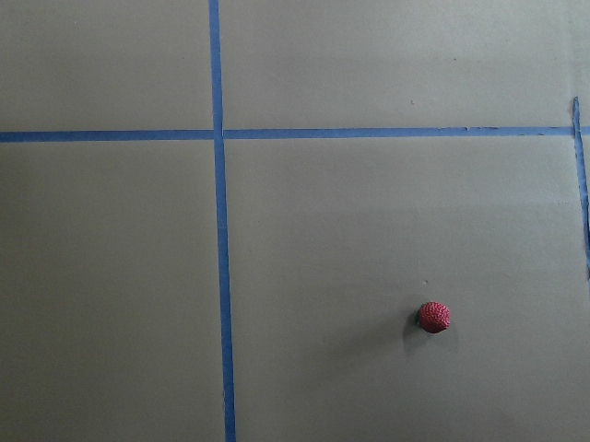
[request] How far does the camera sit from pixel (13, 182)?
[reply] 40 centimeters
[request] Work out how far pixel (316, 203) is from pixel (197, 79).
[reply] 17 centimeters
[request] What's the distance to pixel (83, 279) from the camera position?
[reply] 40 centimeters
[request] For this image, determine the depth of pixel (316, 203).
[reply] 43 centimeters
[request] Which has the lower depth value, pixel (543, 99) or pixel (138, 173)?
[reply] pixel (138, 173)
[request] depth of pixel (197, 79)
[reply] 43 centimeters
